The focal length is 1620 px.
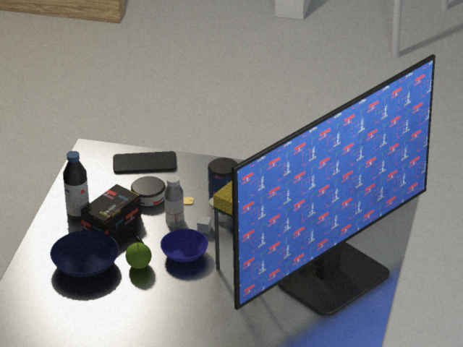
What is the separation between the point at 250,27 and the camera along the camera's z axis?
584.0 cm

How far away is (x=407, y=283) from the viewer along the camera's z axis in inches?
184.21

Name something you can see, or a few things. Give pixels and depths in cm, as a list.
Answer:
- box (112,211): 378.7 cm
- block (204,224): 380.4 cm

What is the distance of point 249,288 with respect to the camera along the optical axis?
3452mm

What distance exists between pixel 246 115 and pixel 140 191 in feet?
5.03

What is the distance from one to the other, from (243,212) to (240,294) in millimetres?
213

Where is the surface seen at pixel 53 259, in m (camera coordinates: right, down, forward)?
(-0.408, 0.196, 3.704)

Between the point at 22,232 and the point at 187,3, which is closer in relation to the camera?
the point at 22,232

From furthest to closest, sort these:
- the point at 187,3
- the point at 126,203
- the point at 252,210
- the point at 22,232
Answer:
the point at 187,3 > the point at 22,232 > the point at 126,203 > the point at 252,210

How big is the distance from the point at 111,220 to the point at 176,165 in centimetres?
31.3

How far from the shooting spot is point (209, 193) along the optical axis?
12.741ft

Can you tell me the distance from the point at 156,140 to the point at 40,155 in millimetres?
380

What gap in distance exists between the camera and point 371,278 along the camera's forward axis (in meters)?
3.66

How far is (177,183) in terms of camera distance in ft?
12.39

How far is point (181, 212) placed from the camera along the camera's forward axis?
3.82 meters

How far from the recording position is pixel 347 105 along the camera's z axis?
3.41 metres

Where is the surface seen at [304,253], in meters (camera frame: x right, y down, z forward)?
(0.161, 0.175, 3.540)

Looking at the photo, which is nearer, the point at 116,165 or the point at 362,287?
the point at 362,287
